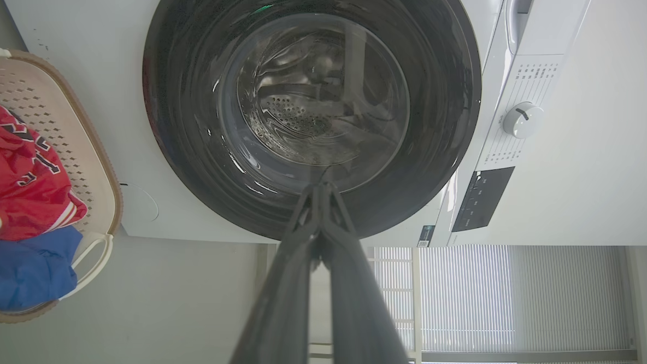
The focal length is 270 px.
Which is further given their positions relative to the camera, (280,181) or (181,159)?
(280,181)

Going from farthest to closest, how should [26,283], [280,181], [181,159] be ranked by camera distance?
[280,181]
[181,159]
[26,283]

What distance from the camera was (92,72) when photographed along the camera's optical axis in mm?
412

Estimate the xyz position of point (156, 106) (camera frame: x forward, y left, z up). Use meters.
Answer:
(0.398, 0.254, 0.115)

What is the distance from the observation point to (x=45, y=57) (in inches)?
15.83

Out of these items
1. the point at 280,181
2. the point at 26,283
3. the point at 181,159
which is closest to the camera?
the point at 26,283

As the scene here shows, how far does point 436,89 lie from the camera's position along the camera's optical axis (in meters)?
0.38

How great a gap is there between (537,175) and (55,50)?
869 mm

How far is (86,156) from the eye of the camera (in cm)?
41.9

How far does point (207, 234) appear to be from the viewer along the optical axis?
611mm

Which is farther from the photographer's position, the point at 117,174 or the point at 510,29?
the point at 117,174

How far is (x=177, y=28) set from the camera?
0.34 meters

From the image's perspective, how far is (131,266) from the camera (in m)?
0.69

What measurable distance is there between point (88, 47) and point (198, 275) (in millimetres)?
849

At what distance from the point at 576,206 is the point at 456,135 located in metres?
0.39

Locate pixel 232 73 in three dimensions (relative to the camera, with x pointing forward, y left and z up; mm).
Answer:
(422, 146, 174)

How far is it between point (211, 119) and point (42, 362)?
55.5 centimetres

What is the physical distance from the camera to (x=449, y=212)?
1.762 feet

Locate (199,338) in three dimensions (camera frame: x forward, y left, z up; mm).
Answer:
(1010, 473, -594)

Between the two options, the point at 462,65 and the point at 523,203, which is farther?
the point at 523,203

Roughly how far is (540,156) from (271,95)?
1.654ft

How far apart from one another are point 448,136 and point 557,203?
345 mm

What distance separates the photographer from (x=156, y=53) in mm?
358
